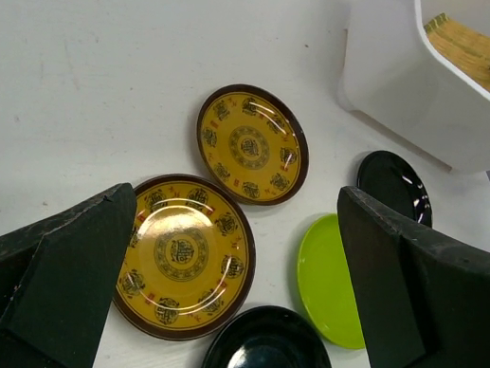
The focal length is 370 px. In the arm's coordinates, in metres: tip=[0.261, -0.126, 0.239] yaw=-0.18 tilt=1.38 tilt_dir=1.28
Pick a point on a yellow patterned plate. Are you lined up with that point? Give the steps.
Yellow patterned plate: at (189, 266)
Going straight down, the gripper lands at: (107, 268)
Error right in the picture ≈ 0.074 m
Error up in the picture ≈ 0.009 m
Picture right, in the arm's axes = (cos(yaw), sin(yaw)) = (cos(-0.18), sin(-0.18)) = (0.984, -0.179)
Picture up, in the arm's axes = (-sin(yaw), cos(yaw)) = (0.179, 0.984)
Move = error right × picture right + error up × picture up = 0.074 × (0.984, -0.179) + 0.009 × (0.179, 0.984) = (0.074, -0.004) m
Goal = tip + move = (0.261, -0.126) + (0.074, -0.004) = (0.335, -0.130) m
Distance to move = √(0.074² + (-0.004)²) = 0.074 m
Lined up (within 0.02 m)? 0.074 ≥ 0.02, so no
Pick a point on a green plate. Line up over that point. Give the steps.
Green plate: at (323, 275)
Going straight down, the gripper lands at: (107, 268)
Error right in the picture ≈ 0.238 m
Error up in the picture ≈ 0.013 m
Picture right, in the arm's axes = (cos(yaw), sin(yaw)) = (cos(-0.18), sin(-0.18)) = (0.984, -0.179)
Picture up, in the arm's axes = (-sin(yaw), cos(yaw)) = (0.179, 0.984)
Move = error right × picture right + error up × picture up = 0.238 × (0.984, -0.179) + 0.013 × (0.179, 0.984) = (0.237, -0.030) m
Goal = tip + move = (0.261, -0.126) + (0.237, -0.030) = (0.498, -0.156) m
Distance to move = √(0.237² + (-0.030)²) = 0.239 m
Lined up to begin with (within 0.02 m)? 0.239 ≥ 0.02, so no
